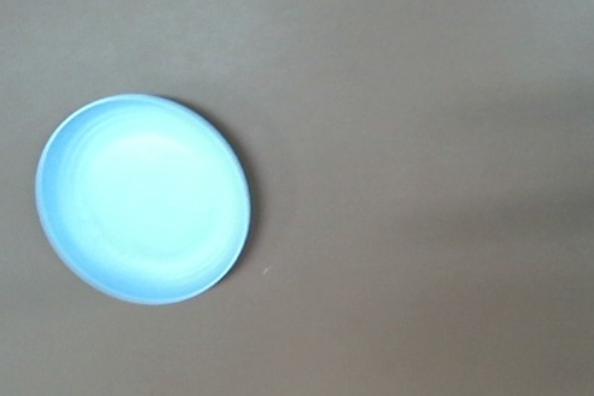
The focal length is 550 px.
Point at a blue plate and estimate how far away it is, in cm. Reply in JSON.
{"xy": [140, 184], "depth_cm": 52.7}
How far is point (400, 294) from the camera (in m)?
0.567
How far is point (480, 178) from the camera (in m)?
0.528
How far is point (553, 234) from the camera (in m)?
0.546
